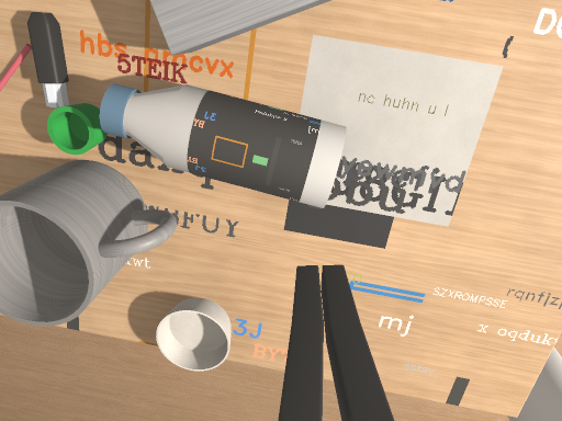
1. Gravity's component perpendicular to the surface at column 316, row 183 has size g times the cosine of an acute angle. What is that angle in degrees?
10 deg
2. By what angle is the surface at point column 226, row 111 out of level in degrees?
53 deg
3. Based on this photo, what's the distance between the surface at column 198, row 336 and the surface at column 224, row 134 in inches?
7.2 inches
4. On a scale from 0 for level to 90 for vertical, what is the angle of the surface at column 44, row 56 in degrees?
1 deg
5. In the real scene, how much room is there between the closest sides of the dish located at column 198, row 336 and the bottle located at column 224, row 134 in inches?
4.2 inches
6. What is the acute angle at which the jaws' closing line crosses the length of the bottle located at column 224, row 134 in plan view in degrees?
15 deg
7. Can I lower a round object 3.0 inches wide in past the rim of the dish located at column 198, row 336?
no
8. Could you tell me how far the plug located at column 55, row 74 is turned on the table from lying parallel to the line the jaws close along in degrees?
87 deg
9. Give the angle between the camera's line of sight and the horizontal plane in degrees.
66 deg
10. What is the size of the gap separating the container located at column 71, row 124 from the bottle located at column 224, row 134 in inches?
0.5 inches
